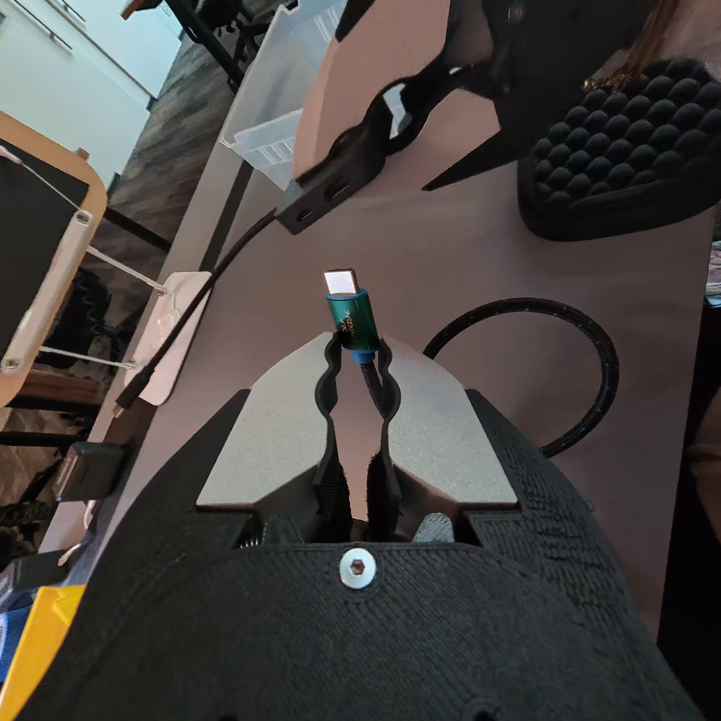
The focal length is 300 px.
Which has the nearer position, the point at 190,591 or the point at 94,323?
the point at 190,591

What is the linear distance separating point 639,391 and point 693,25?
17.7 centimetres

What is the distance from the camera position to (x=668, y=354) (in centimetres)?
18.4

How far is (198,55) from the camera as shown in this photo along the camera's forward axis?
3.46m

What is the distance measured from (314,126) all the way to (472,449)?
145mm

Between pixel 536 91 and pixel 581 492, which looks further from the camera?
pixel 581 492

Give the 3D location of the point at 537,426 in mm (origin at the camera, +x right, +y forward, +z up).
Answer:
(121, 208, -45)

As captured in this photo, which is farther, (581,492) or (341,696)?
(581,492)

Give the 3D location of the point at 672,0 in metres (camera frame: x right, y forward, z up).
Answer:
(0.133, 0.129, 0.153)

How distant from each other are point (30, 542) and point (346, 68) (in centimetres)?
299.6

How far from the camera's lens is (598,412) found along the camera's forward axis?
165 mm

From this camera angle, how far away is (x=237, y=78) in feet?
6.75

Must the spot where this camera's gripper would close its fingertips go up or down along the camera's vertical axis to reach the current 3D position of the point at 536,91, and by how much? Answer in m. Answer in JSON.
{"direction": "up", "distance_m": 0.101}

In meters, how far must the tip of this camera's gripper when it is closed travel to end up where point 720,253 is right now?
0.33

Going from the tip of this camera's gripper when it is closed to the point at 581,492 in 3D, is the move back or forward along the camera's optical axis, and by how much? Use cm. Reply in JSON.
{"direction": "forward", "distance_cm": 4.3}

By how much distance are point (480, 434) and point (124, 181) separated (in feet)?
16.40

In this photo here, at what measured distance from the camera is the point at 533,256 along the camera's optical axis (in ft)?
0.79

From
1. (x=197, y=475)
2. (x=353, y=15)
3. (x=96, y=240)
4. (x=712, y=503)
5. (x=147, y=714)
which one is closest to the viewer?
(x=147, y=714)

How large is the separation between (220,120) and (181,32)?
2.96m

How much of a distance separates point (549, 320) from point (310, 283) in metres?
0.26

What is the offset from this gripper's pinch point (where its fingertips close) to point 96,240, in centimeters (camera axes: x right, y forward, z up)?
(-307.7, 338.0, 138.4)

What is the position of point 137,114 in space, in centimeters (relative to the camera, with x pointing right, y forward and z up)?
(-274.6, 372.7, 302.9)

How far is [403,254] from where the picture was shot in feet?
1.01

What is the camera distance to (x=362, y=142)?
0.12 metres

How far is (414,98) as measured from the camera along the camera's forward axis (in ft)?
0.47

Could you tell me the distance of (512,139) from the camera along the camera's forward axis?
13.8cm

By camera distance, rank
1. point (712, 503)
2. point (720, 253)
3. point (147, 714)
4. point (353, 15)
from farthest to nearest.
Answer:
point (720, 253) > point (712, 503) > point (353, 15) > point (147, 714)
